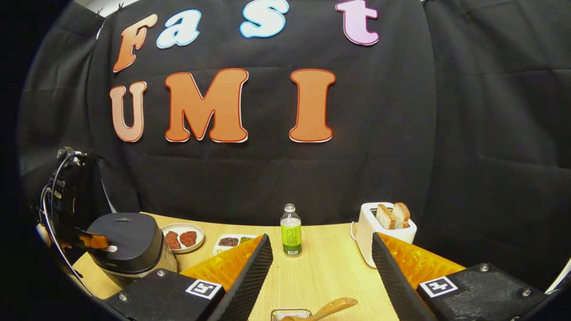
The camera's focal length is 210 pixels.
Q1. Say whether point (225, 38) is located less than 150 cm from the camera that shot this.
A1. yes

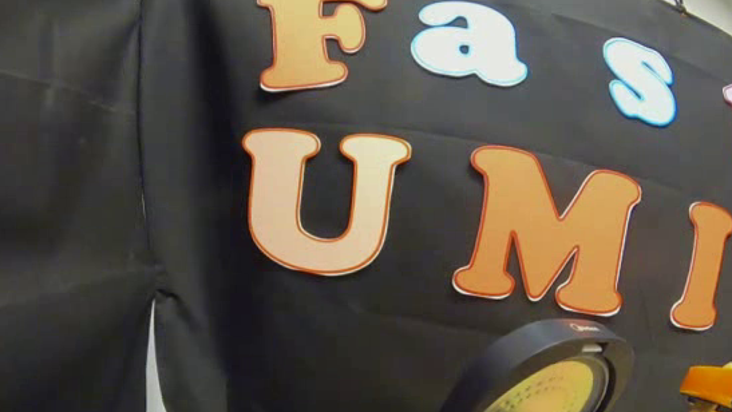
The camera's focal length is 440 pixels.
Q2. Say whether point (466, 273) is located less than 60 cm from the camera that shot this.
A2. no

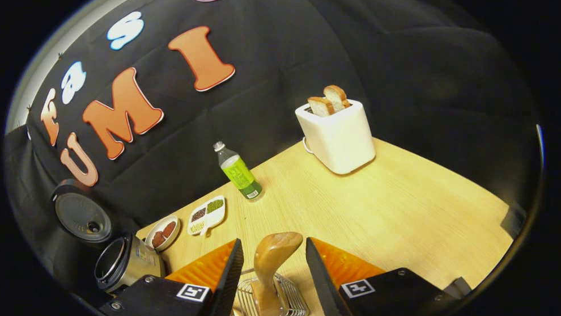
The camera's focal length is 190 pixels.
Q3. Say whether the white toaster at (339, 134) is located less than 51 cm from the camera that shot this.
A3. yes

